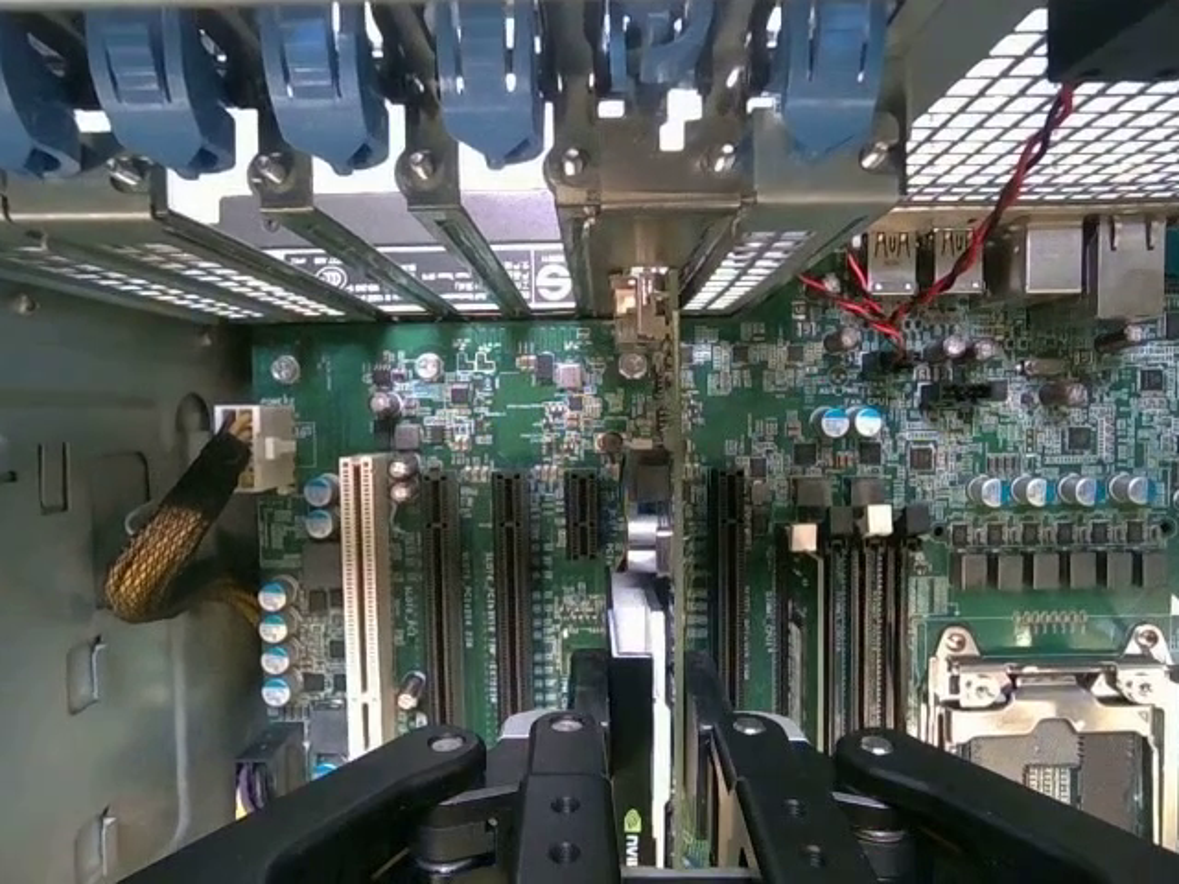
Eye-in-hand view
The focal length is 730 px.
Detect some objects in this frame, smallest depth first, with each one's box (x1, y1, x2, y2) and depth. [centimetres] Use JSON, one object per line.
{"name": "blue plastic clip", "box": [256, 4, 389, 175], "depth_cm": 8.1}
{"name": "blue plastic clip", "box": [85, 7, 236, 179], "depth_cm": 8.2}
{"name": "blue plastic clip", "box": [774, 0, 888, 160], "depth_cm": 8.2}
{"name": "blue plastic clip", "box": [431, 0, 543, 168], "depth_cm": 8.4}
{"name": "blue plastic clip", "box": [0, 13, 81, 177], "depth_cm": 8.7}
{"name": "green motherboard", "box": [254, 289, 1179, 748], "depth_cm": 20.6}
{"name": "metal CPU socket", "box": [921, 624, 1179, 849], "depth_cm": 20.9}

